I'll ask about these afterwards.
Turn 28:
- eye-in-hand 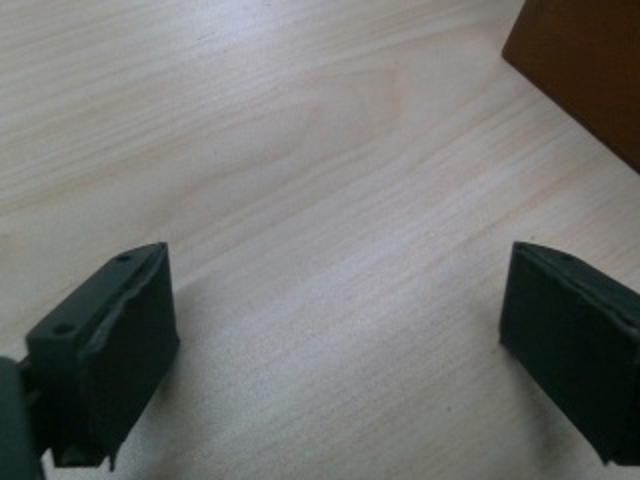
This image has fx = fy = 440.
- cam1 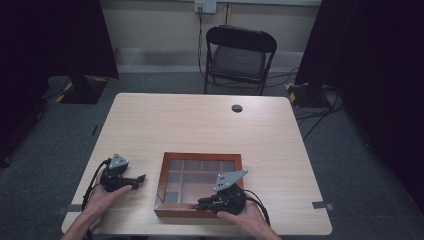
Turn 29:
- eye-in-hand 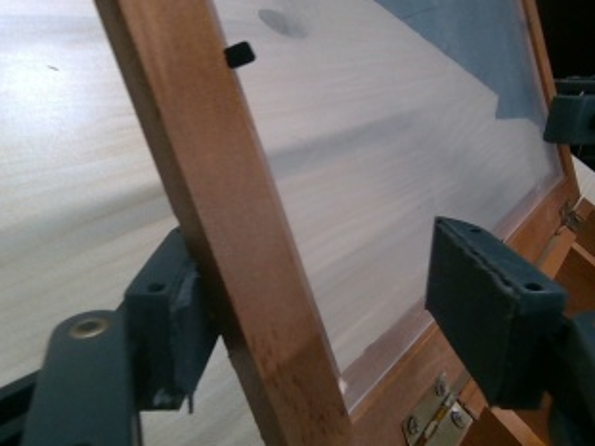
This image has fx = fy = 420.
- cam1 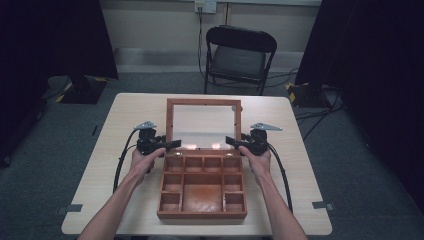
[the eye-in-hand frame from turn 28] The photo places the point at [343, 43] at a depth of 15.7 cm.
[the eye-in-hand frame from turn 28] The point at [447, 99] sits 14.6 cm from the camera.
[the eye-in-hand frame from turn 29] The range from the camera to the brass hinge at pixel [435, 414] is 10.0 cm.
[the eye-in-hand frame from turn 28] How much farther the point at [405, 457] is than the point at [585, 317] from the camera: 2.3 cm.
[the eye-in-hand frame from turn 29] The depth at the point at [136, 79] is 6.6 cm.
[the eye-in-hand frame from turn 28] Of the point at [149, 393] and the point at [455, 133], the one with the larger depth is the point at [455, 133].
